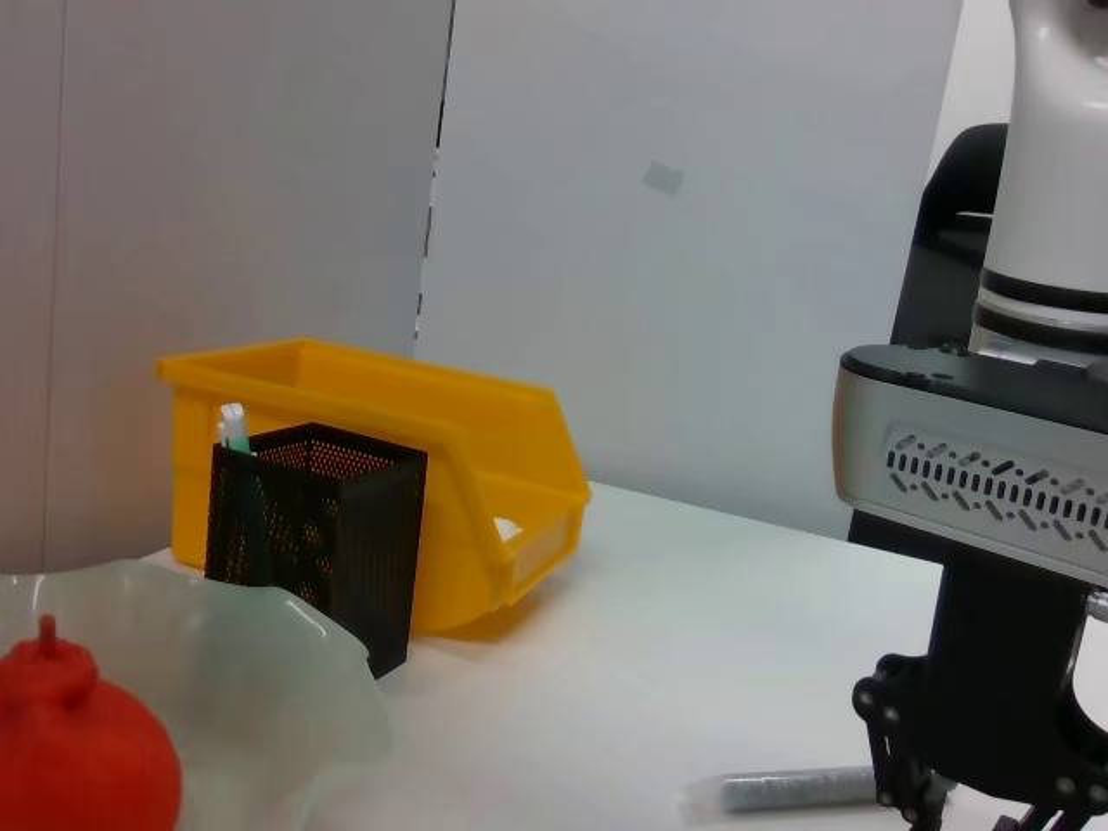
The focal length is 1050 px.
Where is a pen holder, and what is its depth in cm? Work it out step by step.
Location: (317, 515)
Edges: (207, 535), (416, 557)
Apparent size = √((416 - 207)² + (557 - 535)²) = 210 px
True size ≈ 9.5 cm
Depth = focal length · true size / apparent size = 1050 · 9.5 / 210 = 47.5 cm
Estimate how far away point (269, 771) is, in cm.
40.3
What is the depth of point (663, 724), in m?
0.502
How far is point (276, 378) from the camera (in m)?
0.665
